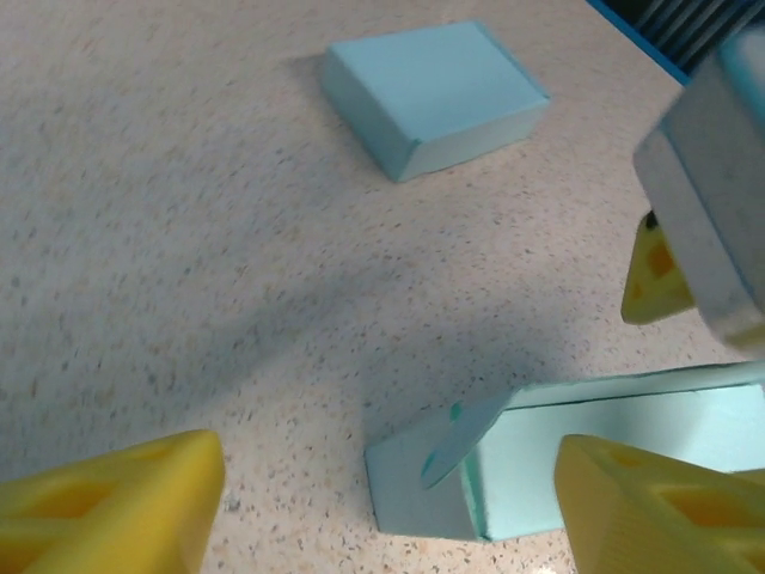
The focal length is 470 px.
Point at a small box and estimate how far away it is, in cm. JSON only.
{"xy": [432, 98], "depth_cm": 33.0}
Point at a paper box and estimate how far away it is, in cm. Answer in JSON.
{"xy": [466, 475], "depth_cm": 14.8}
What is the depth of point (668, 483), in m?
0.069
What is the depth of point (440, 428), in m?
0.163
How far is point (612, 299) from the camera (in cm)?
34.8
